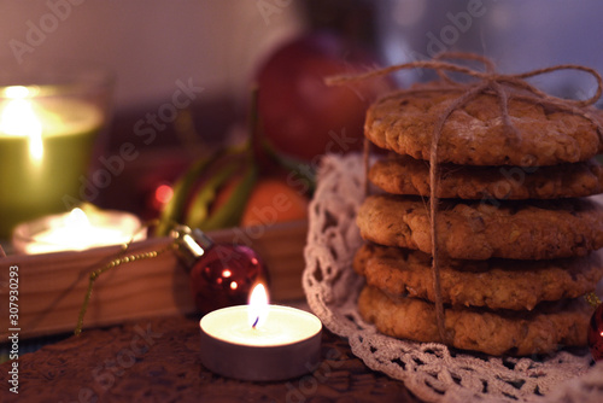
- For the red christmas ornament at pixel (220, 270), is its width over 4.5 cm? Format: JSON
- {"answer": false}
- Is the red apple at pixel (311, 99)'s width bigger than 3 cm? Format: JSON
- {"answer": true}
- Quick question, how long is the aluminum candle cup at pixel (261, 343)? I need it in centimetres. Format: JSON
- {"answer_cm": 3.9}
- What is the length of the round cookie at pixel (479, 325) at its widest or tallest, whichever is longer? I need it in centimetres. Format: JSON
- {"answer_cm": 7.6}
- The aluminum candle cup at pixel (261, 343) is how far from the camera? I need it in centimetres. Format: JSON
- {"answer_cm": 32.1}
